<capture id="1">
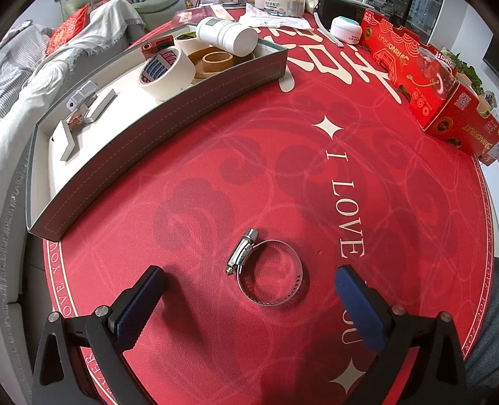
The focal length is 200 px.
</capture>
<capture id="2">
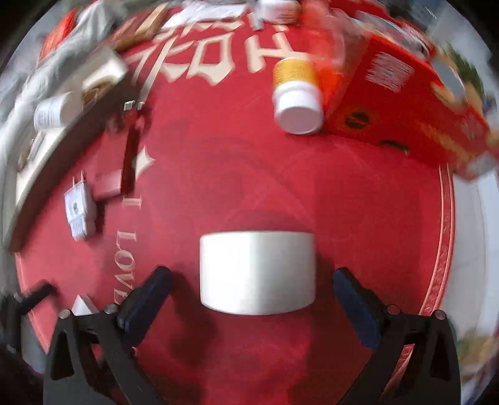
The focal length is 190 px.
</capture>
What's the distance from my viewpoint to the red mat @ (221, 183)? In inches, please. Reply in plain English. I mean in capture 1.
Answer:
Along the camera's viewing axis, the red mat @ (221, 183) is 5.2 inches out.
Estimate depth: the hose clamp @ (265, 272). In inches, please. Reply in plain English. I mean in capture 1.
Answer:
From where the picture was taken, the hose clamp @ (265, 272) is about 4.3 inches away.
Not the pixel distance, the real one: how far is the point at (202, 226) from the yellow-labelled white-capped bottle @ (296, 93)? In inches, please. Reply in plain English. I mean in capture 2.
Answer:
A straight line from the point at (202, 226) to the yellow-labelled white-capped bottle @ (296, 93) would be 4.1 inches long.
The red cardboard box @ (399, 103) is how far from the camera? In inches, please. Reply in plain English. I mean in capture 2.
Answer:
The red cardboard box @ (399, 103) sits 3.1 inches from the camera.
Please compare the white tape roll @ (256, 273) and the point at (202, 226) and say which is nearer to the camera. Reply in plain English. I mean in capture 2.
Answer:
Looking at the white tape roll @ (256, 273) and the point at (202, 226), the camera sits closer to the white tape roll @ (256, 273).
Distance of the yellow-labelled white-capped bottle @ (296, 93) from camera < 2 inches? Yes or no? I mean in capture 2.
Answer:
no
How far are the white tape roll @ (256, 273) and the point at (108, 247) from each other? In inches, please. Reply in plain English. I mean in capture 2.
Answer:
The distance separating the white tape roll @ (256, 273) and the point at (108, 247) is roughly 4.7 inches.
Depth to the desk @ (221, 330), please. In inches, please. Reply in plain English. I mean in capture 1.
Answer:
The desk @ (221, 330) appears at a camera distance of 3.8 inches.
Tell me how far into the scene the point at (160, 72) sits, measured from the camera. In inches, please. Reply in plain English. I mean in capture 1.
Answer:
From the lens, the point at (160, 72) is about 6.4 inches away.
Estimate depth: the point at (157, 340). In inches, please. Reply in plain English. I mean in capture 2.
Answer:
The camera is separated from the point at (157, 340) by 3.8 inches.
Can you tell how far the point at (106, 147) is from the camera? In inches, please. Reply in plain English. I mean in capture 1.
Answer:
The distance between the lens and the point at (106, 147) is 4.2 inches.
